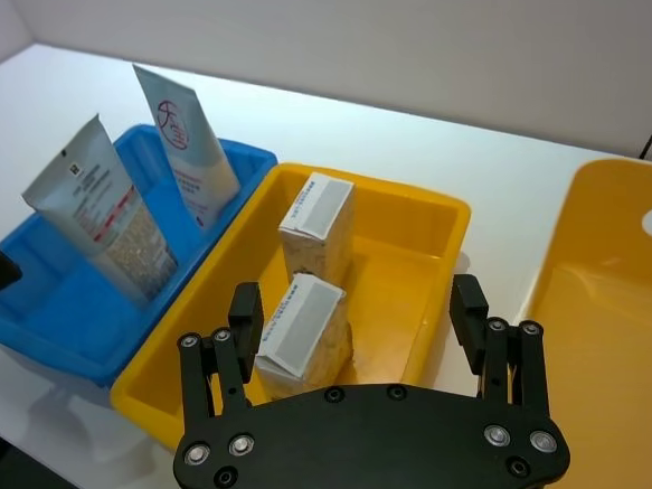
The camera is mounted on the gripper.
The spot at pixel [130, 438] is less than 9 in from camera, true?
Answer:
No
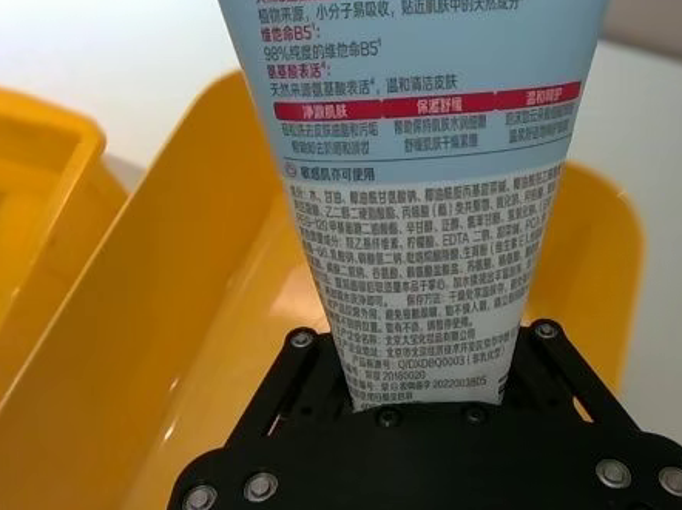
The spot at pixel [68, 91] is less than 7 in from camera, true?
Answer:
No
